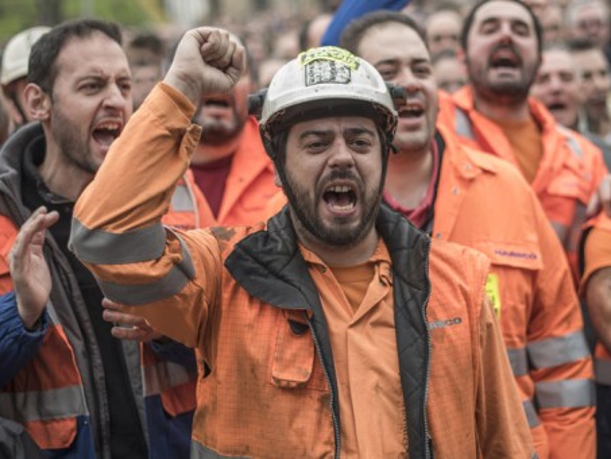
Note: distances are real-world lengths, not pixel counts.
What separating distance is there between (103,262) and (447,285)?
3.60 ft

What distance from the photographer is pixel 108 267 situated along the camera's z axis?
3.07m

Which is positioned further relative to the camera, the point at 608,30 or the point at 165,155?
the point at 608,30

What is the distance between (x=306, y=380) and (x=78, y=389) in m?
1.11

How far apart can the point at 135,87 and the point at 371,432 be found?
4461 mm

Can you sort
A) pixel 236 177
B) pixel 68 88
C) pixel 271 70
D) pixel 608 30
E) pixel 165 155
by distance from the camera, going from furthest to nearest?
pixel 608 30
pixel 271 70
pixel 236 177
pixel 68 88
pixel 165 155

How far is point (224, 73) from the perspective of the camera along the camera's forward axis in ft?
11.1

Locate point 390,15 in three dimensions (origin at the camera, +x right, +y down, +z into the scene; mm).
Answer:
(388, -975, 4926)

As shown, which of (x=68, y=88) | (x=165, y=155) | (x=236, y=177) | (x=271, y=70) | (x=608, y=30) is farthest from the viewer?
(x=608, y=30)

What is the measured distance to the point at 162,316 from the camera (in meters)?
3.24

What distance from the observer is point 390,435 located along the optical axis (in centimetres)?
321

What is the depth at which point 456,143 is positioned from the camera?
15.9ft

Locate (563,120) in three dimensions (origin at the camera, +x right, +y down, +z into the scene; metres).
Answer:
(1.75, -0.74, 7.30)

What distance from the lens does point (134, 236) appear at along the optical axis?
3.07 m

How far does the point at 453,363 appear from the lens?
11.0 ft

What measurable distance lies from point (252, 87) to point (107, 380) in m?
3.09

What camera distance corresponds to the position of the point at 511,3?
6066 mm

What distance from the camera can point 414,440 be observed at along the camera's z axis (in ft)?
10.5

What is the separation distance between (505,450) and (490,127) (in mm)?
2573

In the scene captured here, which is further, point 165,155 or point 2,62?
point 2,62

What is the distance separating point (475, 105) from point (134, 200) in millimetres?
3311

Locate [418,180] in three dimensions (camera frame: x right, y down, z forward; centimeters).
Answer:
(49, -21, 470)

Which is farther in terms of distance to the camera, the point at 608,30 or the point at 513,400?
the point at 608,30
